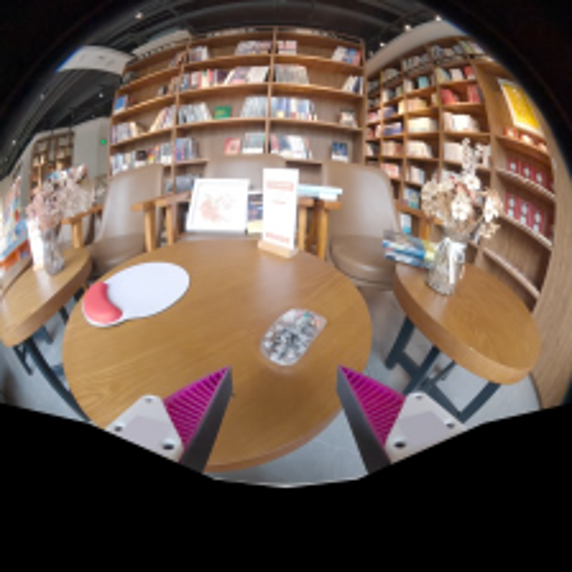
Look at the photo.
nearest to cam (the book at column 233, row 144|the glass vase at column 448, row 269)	the glass vase
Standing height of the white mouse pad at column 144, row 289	0.019 m
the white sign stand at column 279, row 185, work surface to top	0.207 m
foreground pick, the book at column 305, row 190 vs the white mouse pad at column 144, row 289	the white mouse pad
